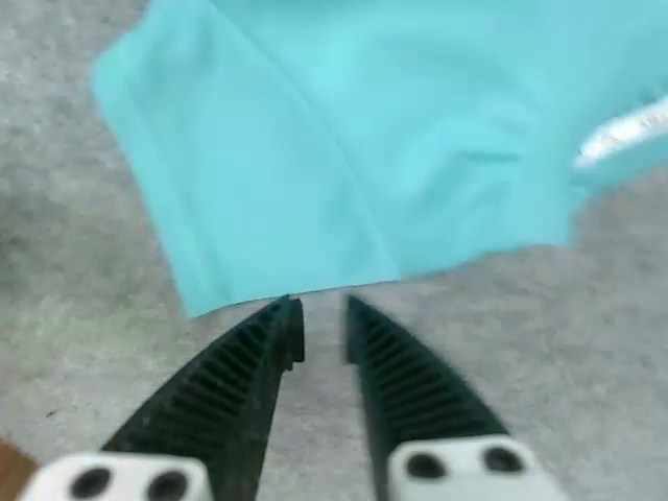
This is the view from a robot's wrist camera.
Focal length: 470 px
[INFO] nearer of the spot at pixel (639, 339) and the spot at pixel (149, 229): The spot at pixel (149, 229)
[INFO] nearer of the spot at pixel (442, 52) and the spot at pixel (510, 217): The spot at pixel (442, 52)
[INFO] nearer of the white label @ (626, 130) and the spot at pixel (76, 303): The white label @ (626, 130)
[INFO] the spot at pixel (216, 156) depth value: 8 in
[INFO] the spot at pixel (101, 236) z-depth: 8 in
